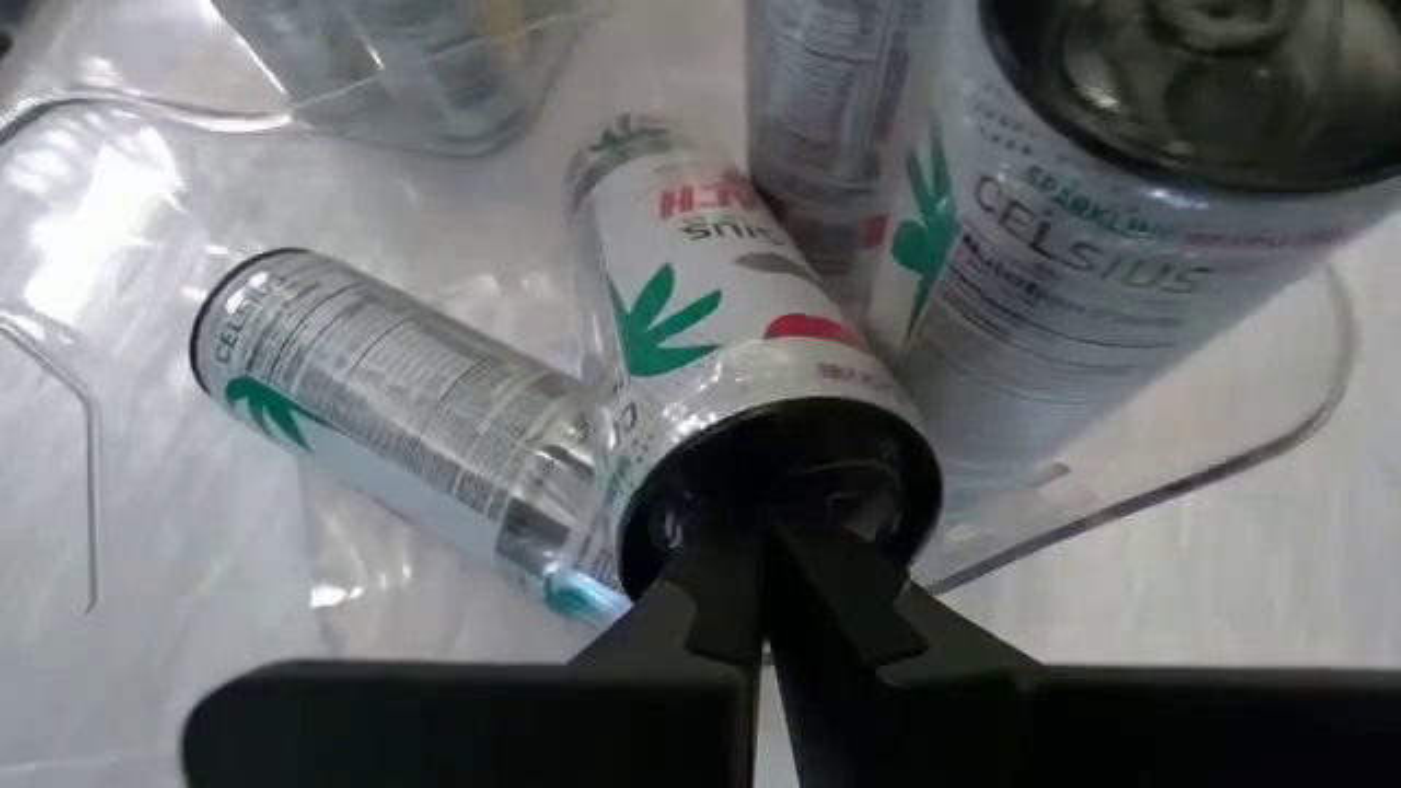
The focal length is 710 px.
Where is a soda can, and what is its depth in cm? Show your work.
Position in the image: (434, 419)
Edge pixels: (384, 504), (482, 336)
Apparent span = sqrt((482 - 384)^2 + (504 - 336)^2) = 194 px
Physical span: about 5.1 cm
Depth = focal length * physical span / apparent span = 710 * 5.1 / 194 = 18.7 cm
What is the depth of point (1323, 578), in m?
0.201
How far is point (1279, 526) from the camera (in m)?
0.207
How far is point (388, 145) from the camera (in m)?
0.283
